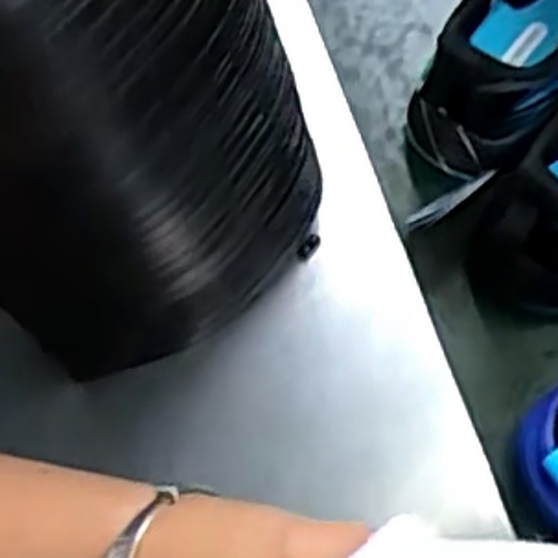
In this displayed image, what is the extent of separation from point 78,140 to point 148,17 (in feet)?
0.159

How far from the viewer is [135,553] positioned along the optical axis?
0.952 ft

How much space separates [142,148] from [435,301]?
0.696ft

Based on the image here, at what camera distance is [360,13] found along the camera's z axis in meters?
0.591

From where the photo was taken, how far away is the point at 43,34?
0.290 metres

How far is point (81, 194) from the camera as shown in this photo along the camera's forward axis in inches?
14.19

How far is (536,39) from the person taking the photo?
543 mm

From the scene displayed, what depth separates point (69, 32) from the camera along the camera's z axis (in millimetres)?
295

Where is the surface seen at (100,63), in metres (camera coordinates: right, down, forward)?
(-0.054, -0.066, 0.310)

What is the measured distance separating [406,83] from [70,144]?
0.280 m

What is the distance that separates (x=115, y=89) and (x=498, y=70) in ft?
0.696

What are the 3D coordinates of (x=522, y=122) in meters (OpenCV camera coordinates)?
(0.120, -0.077, 0.501)

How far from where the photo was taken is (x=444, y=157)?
20.29 inches

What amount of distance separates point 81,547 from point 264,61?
188 millimetres

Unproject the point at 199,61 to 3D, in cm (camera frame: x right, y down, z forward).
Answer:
(-2.7, -7.3, 34.4)

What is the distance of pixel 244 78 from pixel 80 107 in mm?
75

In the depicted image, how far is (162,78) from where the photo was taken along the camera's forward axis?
0.335m

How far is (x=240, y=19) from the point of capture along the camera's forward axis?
1.168 feet
